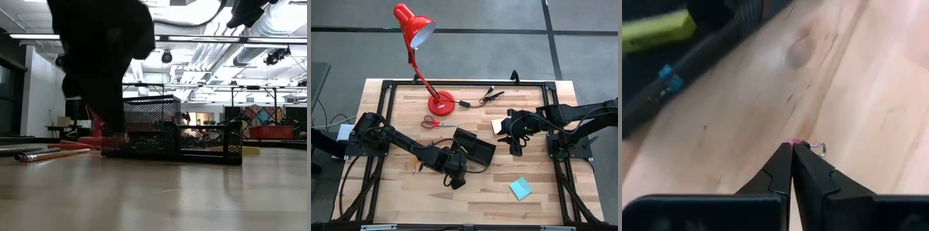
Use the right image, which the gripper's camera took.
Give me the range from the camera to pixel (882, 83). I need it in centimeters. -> 15.7
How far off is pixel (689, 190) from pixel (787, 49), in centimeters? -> 11.7
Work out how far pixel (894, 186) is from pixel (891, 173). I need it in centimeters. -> 1.1
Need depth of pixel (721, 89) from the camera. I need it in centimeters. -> 14.1
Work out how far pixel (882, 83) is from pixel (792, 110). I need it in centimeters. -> 7.3
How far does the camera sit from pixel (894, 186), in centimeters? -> 15.7
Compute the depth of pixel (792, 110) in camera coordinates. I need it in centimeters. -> 14.8
